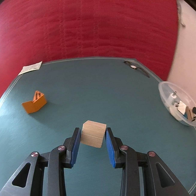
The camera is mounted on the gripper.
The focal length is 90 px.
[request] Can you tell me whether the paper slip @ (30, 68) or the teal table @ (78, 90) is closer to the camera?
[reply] the teal table
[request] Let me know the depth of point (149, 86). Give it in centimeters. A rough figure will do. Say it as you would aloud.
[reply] thirty-three centimetres
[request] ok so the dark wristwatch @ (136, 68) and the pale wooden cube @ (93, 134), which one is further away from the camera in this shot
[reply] the dark wristwatch
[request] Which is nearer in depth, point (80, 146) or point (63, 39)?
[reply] point (80, 146)
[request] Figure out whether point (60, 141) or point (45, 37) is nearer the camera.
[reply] point (60, 141)
